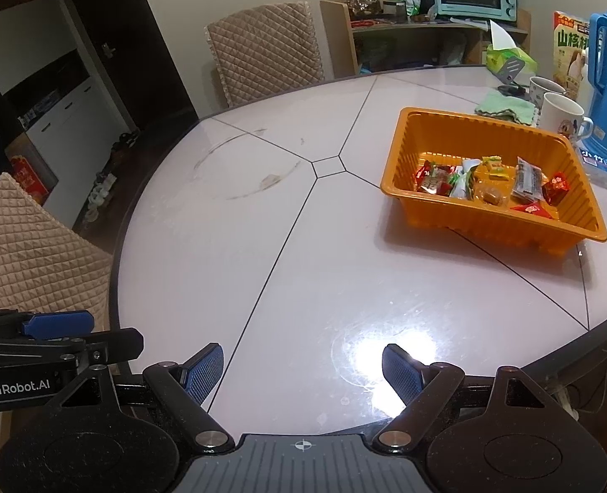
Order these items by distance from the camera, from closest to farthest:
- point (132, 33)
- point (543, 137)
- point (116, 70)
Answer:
point (543, 137), point (132, 33), point (116, 70)

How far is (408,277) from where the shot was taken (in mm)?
319

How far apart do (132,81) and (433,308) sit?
3277 mm

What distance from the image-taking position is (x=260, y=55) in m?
1.107

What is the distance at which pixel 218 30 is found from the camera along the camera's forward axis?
3.297 feet

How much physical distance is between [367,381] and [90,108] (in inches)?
120.47

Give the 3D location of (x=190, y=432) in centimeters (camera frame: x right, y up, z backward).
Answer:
(-2.5, -3.9, -5.6)

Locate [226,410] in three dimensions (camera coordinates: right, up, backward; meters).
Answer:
(-0.075, -0.158, -0.266)

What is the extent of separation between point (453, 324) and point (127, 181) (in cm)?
250.2

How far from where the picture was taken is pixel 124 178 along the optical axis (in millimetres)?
2192

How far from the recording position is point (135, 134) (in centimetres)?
269.1

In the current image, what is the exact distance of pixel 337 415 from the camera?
0.245 metres

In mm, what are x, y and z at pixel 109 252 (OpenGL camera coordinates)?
(-1198, -12, -1669)

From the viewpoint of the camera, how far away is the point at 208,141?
0.624 meters

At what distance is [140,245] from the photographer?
0.454 meters

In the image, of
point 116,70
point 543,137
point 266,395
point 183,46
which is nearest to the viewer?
point 266,395

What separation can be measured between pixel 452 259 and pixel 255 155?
37.4 centimetres

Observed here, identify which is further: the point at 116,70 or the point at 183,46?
the point at 116,70

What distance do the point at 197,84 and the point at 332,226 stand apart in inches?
53.85

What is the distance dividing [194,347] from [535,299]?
379mm

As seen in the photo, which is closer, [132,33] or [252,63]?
[252,63]

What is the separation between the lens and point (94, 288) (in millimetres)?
873
